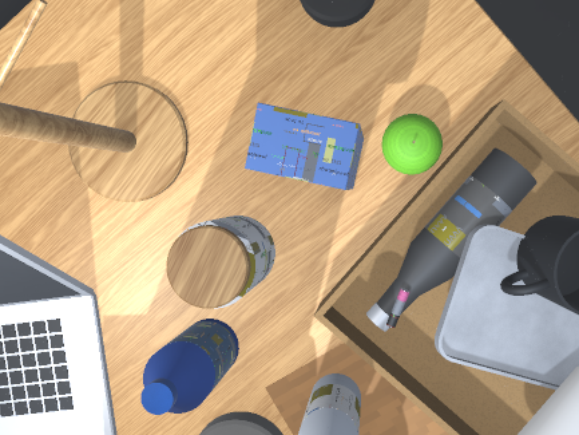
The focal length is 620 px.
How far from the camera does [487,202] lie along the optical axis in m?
0.643

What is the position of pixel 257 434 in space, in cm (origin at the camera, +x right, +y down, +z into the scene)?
(-3.5, 24.9, 71.9)

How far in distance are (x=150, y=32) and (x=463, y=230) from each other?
42.8cm

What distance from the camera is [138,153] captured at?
29.30 inches

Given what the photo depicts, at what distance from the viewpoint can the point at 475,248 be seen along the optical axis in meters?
0.645

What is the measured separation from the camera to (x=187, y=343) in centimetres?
64.2

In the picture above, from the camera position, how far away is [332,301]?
659 millimetres

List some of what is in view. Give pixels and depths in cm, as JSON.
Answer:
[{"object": "cup", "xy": [574, 430], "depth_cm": 59.4}, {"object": "box", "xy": [305, 146], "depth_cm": 55.5}, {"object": "bottle", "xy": [455, 228], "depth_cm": 65.0}, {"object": "jar", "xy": [219, 261], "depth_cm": 60.2}]

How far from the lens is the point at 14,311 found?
778mm

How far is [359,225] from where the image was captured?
726 millimetres

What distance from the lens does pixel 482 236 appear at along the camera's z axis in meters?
0.645

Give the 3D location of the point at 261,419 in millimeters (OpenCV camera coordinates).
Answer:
(-32, 239, 740)
